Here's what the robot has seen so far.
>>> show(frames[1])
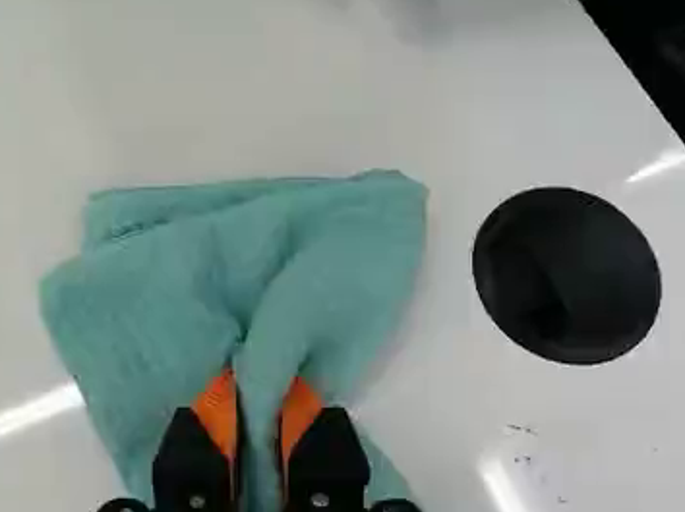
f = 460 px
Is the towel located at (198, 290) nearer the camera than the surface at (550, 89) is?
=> Yes
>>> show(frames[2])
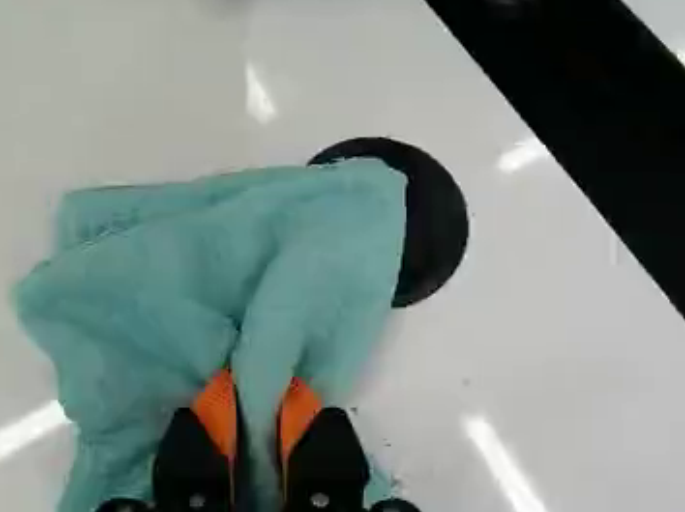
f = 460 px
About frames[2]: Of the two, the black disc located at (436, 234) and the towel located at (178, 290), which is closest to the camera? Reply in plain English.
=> For the black disc located at (436, 234) versus the towel located at (178, 290), closer to the camera is the towel.
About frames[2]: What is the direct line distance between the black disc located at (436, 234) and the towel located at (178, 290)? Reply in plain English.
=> The distance separating the black disc located at (436, 234) and the towel located at (178, 290) is roughly 12.5 cm.
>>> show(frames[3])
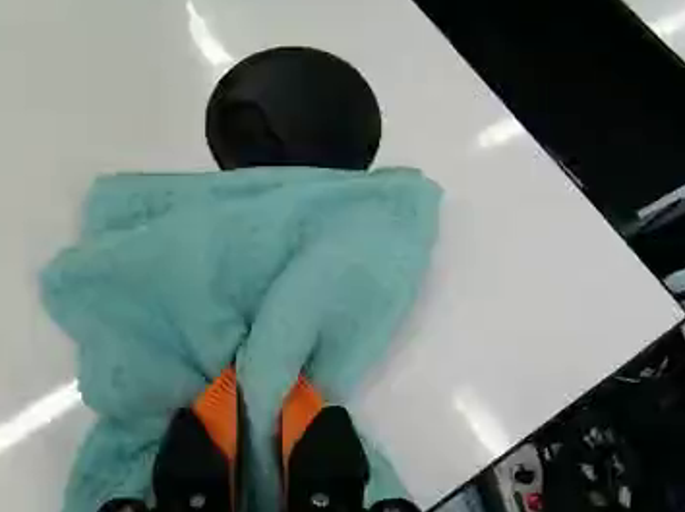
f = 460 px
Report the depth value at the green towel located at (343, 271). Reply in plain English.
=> Seen from the camera, the green towel located at (343, 271) lies at a depth of 18.0 cm.
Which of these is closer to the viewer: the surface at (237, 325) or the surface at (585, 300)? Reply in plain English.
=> Out of the surface at (237, 325) and the surface at (585, 300), closest to the camera is the surface at (237, 325).
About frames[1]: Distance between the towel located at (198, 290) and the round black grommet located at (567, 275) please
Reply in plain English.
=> In the real scene, the towel located at (198, 290) and the round black grommet located at (567, 275) are separated by 17.5 cm, point to point.
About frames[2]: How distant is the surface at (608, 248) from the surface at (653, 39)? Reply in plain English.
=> Going straight from the surface at (653, 39) to the surface at (608, 248) covers 12.2 cm.
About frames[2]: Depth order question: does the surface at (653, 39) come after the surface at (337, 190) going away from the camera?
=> Yes
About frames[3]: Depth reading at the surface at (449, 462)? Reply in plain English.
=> The photo places the surface at (449, 462) at a depth of 20.0 cm.
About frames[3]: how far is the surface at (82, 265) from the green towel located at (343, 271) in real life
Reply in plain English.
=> Measured in 3D, the distance from the green towel located at (343, 271) to the surface at (82, 265) is 11.1 cm.
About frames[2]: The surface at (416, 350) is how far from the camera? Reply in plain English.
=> The surface at (416, 350) appears at a camera distance of 21.6 cm.
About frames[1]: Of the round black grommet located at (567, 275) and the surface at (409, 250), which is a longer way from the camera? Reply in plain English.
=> For the round black grommet located at (567, 275) versus the surface at (409, 250), the deeper object is the round black grommet located at (567, 275).
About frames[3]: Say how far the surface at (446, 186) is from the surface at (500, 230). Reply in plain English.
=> The distance separating the surface at (446, 186) and the surface at (500, 230) is roughly 3.3 cm.
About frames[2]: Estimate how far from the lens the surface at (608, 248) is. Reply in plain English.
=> The distance between the lens and the surface at (608, 248) is 25.0 cm.
